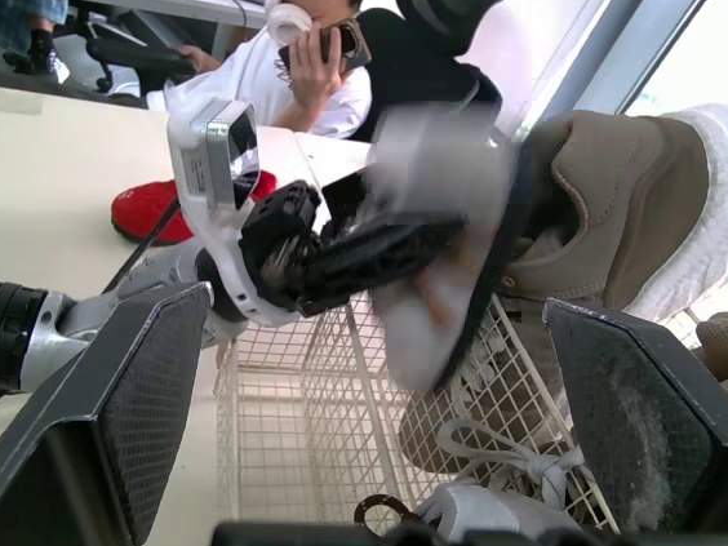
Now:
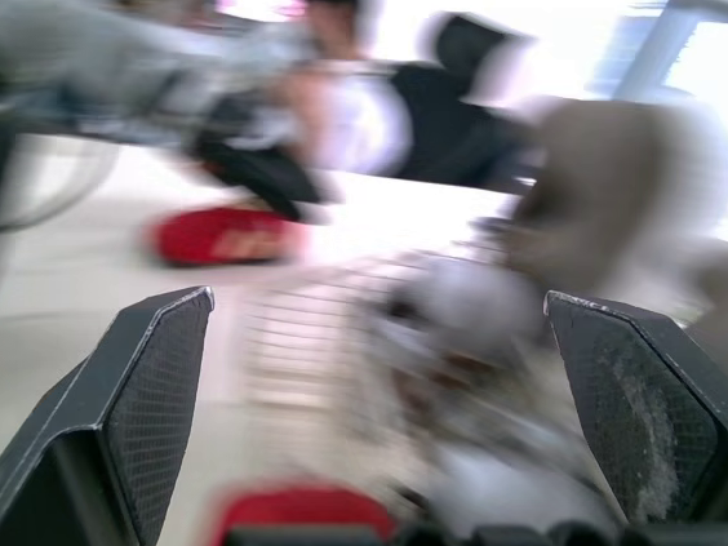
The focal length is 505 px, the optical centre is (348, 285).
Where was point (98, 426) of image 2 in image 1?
on the gripper
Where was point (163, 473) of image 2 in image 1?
on the gripper
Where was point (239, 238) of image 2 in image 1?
hidden
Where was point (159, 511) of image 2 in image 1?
on the gripper
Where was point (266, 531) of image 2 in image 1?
on the gripper
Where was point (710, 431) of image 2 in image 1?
on the gripper
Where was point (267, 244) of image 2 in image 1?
hidden
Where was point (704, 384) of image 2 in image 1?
on the gripper
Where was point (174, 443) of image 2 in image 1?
on the gripper
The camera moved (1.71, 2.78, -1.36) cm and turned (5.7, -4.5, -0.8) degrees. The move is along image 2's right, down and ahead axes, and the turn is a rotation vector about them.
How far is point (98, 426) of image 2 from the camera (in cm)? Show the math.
In image 1: it moves with the camera, so can't triangulate
Depth by eye ≈ 5.8 cm
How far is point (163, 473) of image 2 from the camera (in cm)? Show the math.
In image 1: it moves with the camera, so can't triangulate
Depth by eye ≈ 7.5 cm
